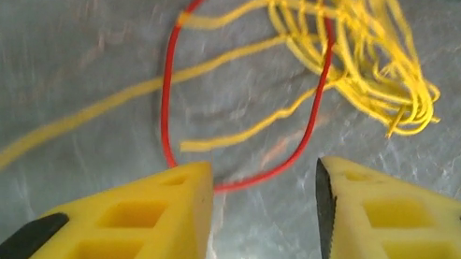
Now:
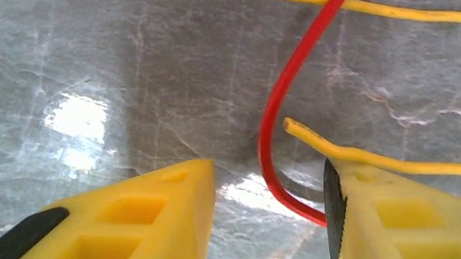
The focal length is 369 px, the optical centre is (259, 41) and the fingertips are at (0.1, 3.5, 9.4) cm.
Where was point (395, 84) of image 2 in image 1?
[219, 100]
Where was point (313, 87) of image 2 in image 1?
[180, 123]
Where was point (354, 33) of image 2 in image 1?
[185, 86]
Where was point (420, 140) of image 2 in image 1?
[247, 119]
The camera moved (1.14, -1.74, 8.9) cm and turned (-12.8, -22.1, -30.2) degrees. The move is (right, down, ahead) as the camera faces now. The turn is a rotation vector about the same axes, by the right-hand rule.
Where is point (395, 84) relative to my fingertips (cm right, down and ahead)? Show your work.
Same point in image 1: (219, 100)
Lens distortion: small
Corrected for the turn = (219, 100) rotated by (12.8, 22.1, 30.2) degrees = (355, 29)
Disparity in y = 29 − 84 = -55 px
Pixels from centre = 29 − 41 = -12 px
Depth = (focal length × move down − pixels from centre × move ahead) ÷ disparity = (369 × (-1.74) − (-12) × 8.9) ÷ (-55) = (-642.06 − (-106.8)) ÷ (-55) = -535.26 ÷ (-55) = 9.7 cm
Right of the camera = (x − centre x) × depth ÷ focal length = (395 − 259) × 9.7 ÷ 369 = 3.6 cm
Down from the camera = (y − centre y) × depth ÷ focal length = (84 − 41) × 9.7 ÷ 369 = 1.1 cm
Offset = (right, down, depth) − fingertips = (3.6, 1.1, 9.7) − (0.1, 3.5, 9.4) = (3.5, -2.4, 0.3) cm
Would closing now pinch that exact spot? no
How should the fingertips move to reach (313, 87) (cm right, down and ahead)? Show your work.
Same point in image 1: (180, 123)
Lens distortion: small
Corrected for the turn = (180, 123) rotated by (12.8, 22.1, 30.2) degrees = (310, 29)
Disparity in y = 29 − 87 = -58 px
Pixels from centre = 29 − 41 = -12 px
Depth = (focal length × move down − pixels from centre × move ahead) ÷ disparity = (369 × (-1.74) − (-12) × 8.9) ÷ (-58) = (-642.06 − (-106.8)) ÷ (-58) = -535.26 ÷ (-58) = 9.2 cm
Right of the camera = (x − centre x) × depth ÷ focal length = (313 − 259) × 9.2 ÷ 369 = 1.3 cm
Down from the camera = (y − centre y) × depth ÷ focal length = (87 − 41) × 9.2 ÷ 369 = 1.1 cm
Offset = (right, down, depth) − fingertips = (1.3, 1.1, 9.2) − (0.1, 3.5, 9.4) = (1.2, -2.4, -0.2) cm
Would closing now pinch that exact spot? no
